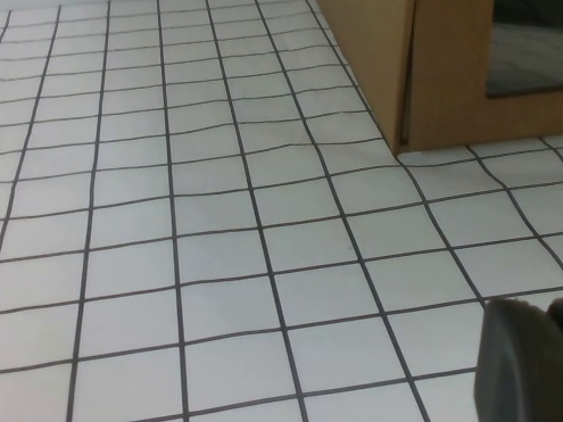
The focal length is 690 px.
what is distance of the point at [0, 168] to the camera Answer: 36.9cm
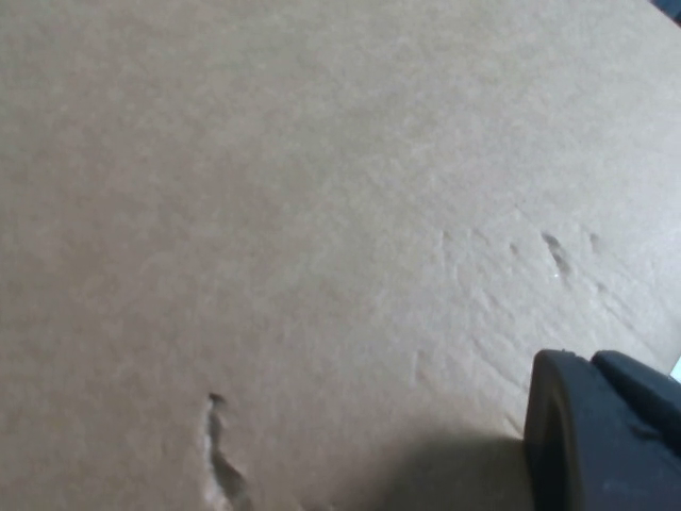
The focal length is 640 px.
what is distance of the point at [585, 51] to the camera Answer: 20.5cm
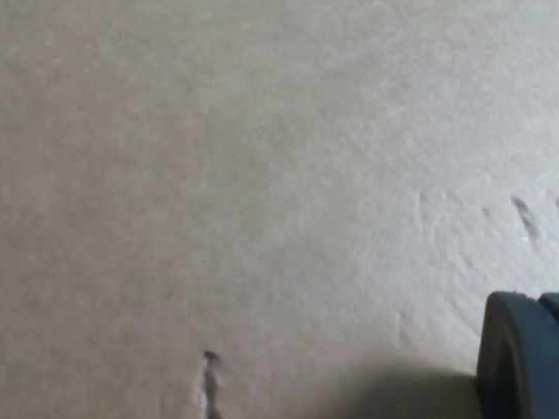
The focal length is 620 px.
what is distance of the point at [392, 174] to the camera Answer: 13.3cm
